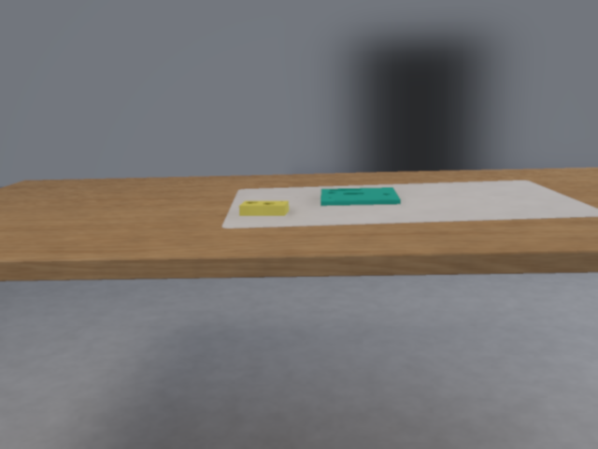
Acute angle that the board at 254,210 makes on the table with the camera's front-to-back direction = 82 deg
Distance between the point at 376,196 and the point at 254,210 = 24.1 centimeters
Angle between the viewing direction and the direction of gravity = 78 deg
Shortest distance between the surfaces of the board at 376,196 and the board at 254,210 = 6.7 centimeters
